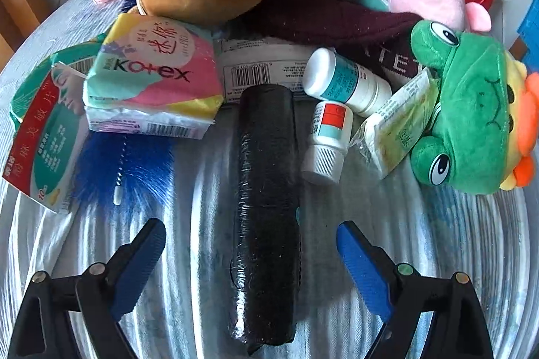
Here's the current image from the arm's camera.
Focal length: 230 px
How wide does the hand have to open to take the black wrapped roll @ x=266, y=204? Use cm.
3.2 cm.
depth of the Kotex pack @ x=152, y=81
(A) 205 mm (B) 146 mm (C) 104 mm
(C) 104 mm
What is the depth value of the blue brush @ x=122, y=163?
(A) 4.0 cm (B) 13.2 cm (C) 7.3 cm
(B) 13.2 cm
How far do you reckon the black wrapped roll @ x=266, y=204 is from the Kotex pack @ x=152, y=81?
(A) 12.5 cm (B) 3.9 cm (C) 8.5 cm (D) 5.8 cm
(C) 8.5 cm
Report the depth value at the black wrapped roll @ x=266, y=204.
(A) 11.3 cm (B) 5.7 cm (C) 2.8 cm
(A) 11.3 cm
